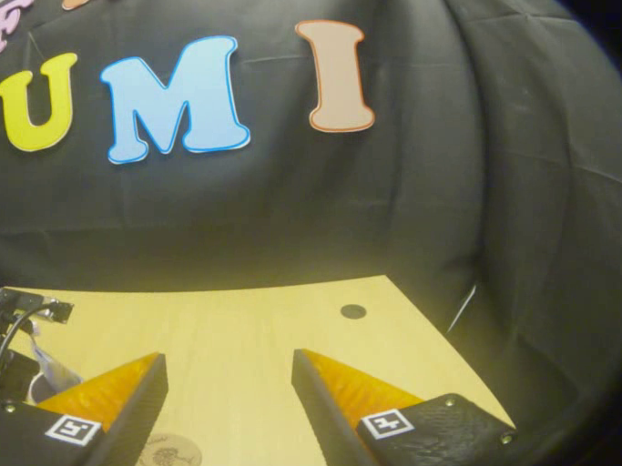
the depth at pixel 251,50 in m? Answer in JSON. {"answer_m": 0.519}
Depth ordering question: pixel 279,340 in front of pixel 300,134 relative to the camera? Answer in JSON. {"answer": true}
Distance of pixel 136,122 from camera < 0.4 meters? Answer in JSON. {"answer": false}
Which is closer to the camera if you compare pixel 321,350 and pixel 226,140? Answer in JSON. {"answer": "pixel 321,350"}
